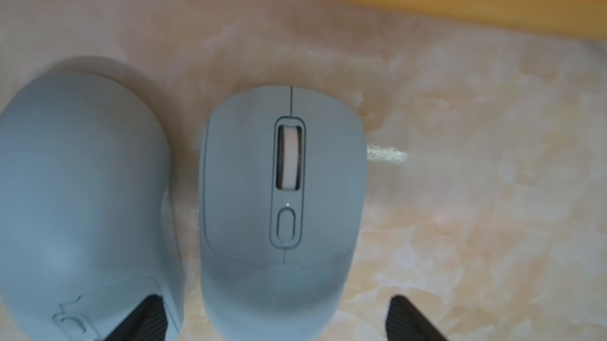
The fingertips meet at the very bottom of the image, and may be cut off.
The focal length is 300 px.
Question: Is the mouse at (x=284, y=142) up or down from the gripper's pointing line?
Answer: Up.

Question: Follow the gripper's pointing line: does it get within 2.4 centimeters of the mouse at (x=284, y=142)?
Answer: Nope.

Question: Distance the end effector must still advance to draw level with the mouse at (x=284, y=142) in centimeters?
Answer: 2.0 centimeters.

